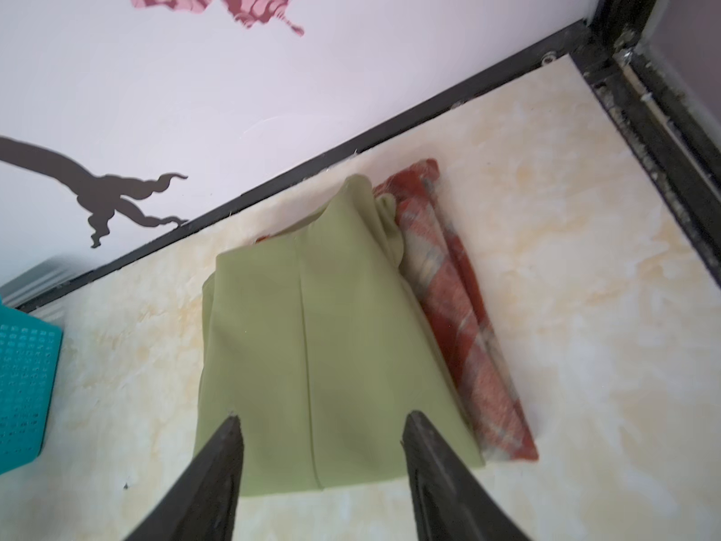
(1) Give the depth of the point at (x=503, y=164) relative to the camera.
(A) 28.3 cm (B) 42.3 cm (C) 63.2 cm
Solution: (A)
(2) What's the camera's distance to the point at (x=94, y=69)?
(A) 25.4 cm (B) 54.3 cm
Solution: (A)
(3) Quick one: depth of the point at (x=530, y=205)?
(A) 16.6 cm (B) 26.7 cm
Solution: (B)
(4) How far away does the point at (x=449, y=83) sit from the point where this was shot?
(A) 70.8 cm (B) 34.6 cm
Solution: (B)
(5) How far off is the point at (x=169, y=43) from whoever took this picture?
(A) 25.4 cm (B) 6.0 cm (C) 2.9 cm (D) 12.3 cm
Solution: (A)
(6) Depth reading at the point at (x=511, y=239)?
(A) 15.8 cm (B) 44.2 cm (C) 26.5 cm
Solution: (C)
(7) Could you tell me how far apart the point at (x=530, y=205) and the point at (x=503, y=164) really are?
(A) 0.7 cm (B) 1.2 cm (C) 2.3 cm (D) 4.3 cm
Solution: (D)
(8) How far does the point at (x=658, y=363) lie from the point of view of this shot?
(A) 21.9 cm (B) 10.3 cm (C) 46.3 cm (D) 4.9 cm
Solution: (A)
